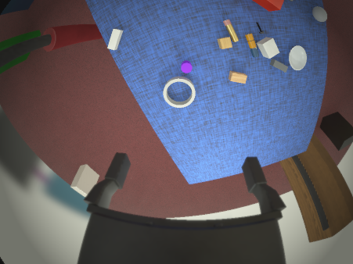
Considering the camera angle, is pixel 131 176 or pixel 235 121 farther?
pixel 131 176

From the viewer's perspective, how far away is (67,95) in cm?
133.2

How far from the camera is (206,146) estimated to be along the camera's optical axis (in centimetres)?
55.4

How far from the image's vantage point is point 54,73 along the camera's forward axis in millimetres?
1124

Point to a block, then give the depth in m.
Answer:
(225, 43), 0.280 m

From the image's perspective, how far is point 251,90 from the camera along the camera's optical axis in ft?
1.258

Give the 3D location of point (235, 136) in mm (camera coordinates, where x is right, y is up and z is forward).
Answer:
(237, -16, 510)

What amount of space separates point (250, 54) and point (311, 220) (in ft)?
6.093

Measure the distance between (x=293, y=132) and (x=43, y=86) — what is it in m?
2.629

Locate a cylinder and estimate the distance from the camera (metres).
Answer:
[186, 66], 0.322 metres

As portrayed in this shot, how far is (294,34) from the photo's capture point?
0.764 feet

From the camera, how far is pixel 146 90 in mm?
406

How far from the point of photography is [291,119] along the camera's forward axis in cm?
43.6

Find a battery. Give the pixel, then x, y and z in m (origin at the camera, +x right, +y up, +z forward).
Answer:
(231, 30), at (0.136, 0.262, 0.264)

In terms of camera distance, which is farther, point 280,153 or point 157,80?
point 280,153

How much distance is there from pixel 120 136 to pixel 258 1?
185.7 centimetres

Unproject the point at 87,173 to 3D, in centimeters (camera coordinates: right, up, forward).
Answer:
(-174.4, -79.3, 218.1)

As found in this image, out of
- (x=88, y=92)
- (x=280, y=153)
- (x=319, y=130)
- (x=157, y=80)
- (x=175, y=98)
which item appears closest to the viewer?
(x=157, y=80)

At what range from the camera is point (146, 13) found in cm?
25.7

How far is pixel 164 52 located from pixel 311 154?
6.157 feet
